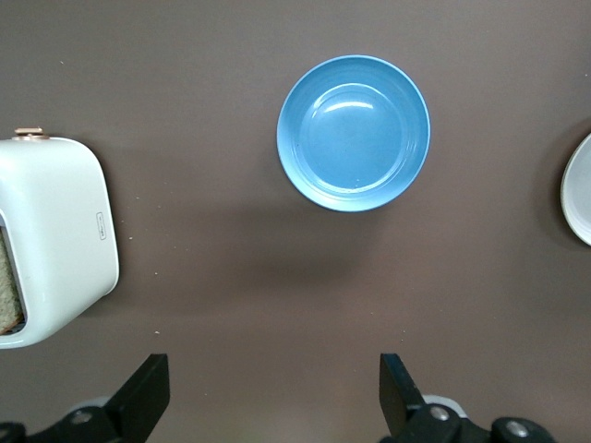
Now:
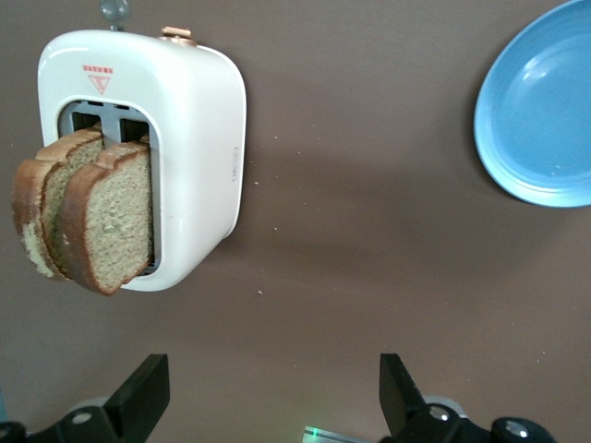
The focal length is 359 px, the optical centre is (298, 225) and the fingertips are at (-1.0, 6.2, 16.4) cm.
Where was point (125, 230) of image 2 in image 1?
out of view
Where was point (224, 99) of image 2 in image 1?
[72, 176]
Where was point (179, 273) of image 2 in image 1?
[50, 326]
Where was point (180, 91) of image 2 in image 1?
[15, 179]
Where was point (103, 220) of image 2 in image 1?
out of view
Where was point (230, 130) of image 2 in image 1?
[86, 200]
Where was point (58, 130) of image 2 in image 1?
out of view
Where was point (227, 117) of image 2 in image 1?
[79, 190]
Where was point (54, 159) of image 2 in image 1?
out of view
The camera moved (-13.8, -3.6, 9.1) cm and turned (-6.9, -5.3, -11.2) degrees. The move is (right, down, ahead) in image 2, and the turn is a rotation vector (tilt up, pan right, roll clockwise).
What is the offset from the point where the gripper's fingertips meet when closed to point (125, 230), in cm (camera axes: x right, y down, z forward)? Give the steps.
Match in image 1: out of view, so can't triangulate
Depth ≈ 28.0 cm
Right of the camera = (x − centre x) × depth / focal length = (125 − 298) × 28.0 / 359 = -13.5 cm
Down from the camera = (y − centre y) × depth / focal length = (230 − 225) × 28.0 / 359 = 0.4 cm
From the fingertips = (right, down, depth) − fingertips = (-13.5, 0.4, 28.0) − (-1.0, 6.2, 16.4) = (-12.5, -5.8, 11.6) cm
Between the fingers? no
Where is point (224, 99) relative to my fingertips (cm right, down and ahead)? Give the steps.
Match in image 1: (72, 176)
Lens distortion: small
Without the rotation = (72, 176) rotated by (6.9, 5.3, 11.2) degrees = (127, 95)
Disparity in x = 127 − 224 = -97 px
Pixels from centre = 127 − 298 = -171 px
Depth = (focal length × move right − pixels from centre × move ahead) / disparity = (359 × (-13.8) − (-171) × 9.1) / (-97) = (-4954.2 − (-1556.1)) / (-97) = -3398.1 / (-97) = 35.0 cm
Right of the camera = (x − centre x) × depth / focal length = (224 − 298) × 35.0 / 359 = -7.2 cm
Down from the camera = (y − centre y) × depth / focal length = (99 − 225) × 35.0 / 359 = -12.3 cm
From the fingertips = (right, down, depth) − fingertips = (-7.2, -12.3, 35.0) − (-1.0, 6.2, 16.4) = (-6.2, -18.5, 18.6) cm
Between the fingers? no
